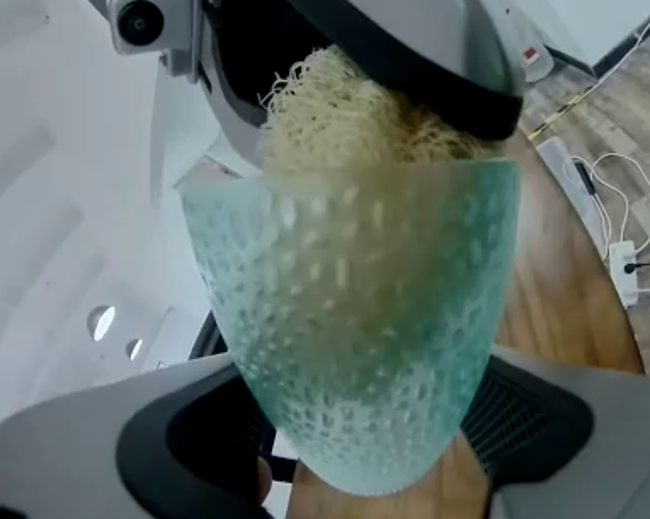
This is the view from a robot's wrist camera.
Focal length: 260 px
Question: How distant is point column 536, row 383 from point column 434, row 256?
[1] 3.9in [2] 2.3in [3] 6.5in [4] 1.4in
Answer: [2]

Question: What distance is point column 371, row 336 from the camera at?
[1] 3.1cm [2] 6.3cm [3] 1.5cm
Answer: [2]

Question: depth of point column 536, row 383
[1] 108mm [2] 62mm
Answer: [2]

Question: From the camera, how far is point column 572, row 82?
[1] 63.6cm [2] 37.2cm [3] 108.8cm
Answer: [3]

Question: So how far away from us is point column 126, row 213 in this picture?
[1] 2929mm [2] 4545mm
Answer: [1]

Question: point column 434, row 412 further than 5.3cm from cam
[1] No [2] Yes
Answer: [2]

